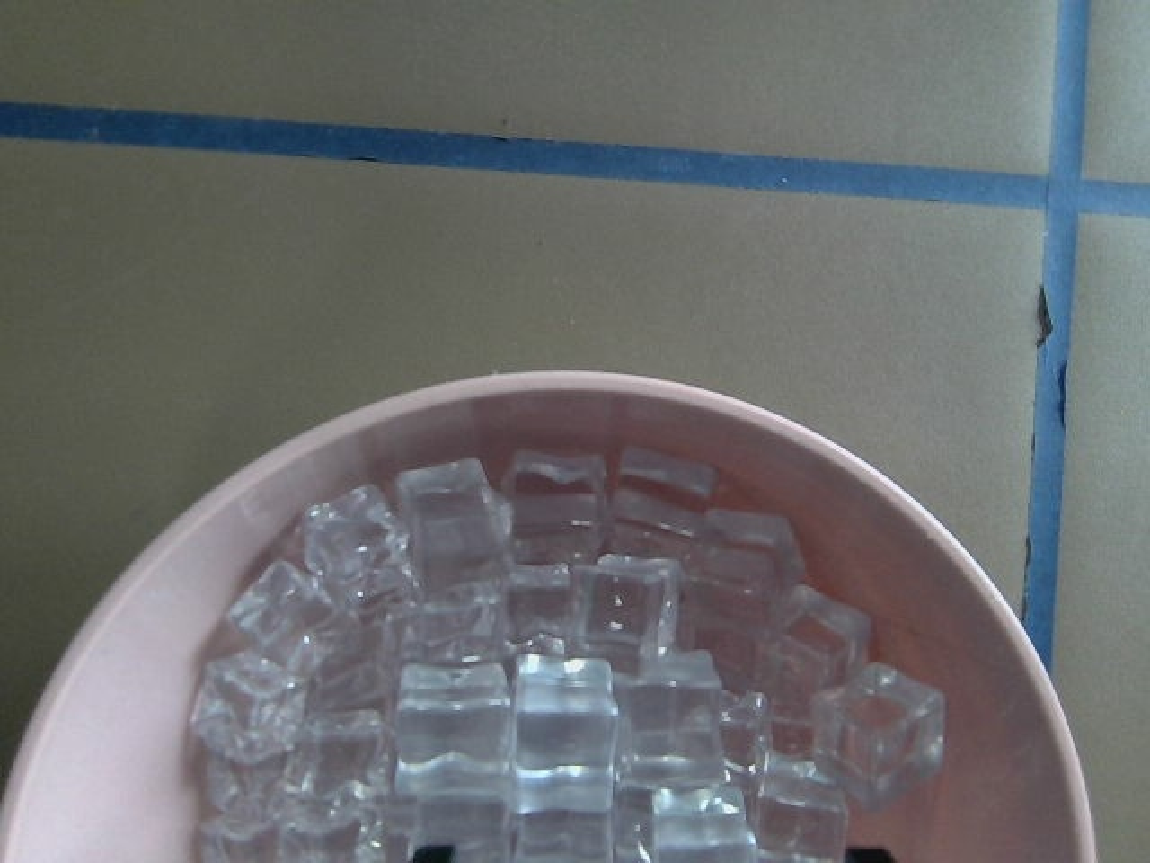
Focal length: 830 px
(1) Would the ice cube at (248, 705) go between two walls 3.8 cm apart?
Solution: yes
